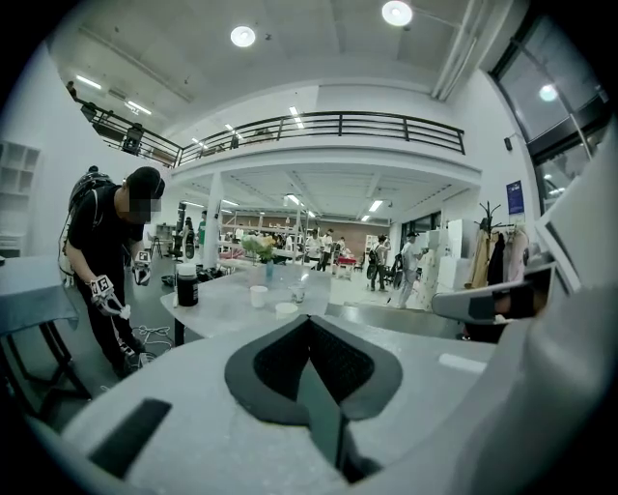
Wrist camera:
From the camera's point of view, is the cups near (258, 295) or pixel (397, 235) farther away?
A. the cups near (258, 295)
B. pixel (397, 235)
Answer: B
Which is nearer in depth, pixel (210, 151) or pixel (367, 238)?
A. pixel (367, 238)
B. pixel (210, 151)
Answer: B
Tell me how far it is between pixel (427, 330) and the cups near (258, 295).
A. 15.7 m
B. 2.7 m
C. 4.8 m
D. 8.7 m
Answer: B
